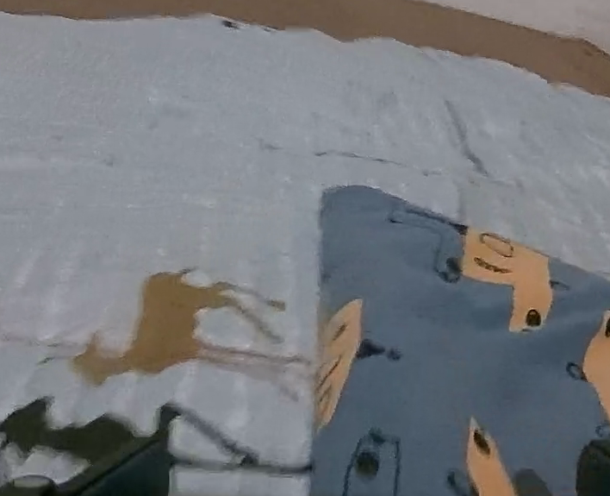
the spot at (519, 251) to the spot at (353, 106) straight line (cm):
24.7
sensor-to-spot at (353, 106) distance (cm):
48.4
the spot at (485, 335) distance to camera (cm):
22.7
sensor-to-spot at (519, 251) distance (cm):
27.0
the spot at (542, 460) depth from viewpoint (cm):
17.6
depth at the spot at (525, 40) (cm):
122.3
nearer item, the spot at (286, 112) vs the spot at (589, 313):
spot at (589, 313)
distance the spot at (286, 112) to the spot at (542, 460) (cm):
33.0
